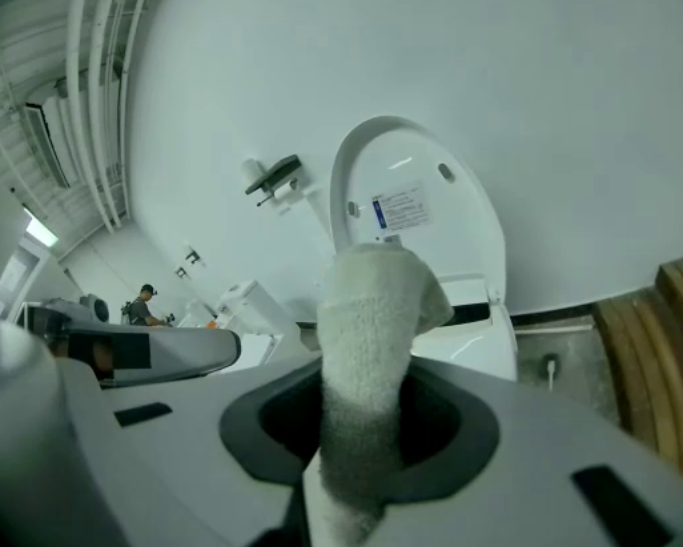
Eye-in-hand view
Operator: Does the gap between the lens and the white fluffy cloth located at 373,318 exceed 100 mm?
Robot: No.
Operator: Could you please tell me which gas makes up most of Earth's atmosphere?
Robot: Nitrogen
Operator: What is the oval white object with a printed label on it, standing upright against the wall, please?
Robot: A raised toilet lid
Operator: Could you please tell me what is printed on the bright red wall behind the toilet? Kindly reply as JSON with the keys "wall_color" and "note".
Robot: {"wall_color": "white or pale grey", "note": "The wall behind the toilet is not bright red, and no printing is visible on it."}
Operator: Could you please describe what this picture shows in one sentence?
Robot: A gripper holds a pale, fluffy cloth in front of a white toilet with its lid raised, while a person wearing a cap is visible in the background of the room.
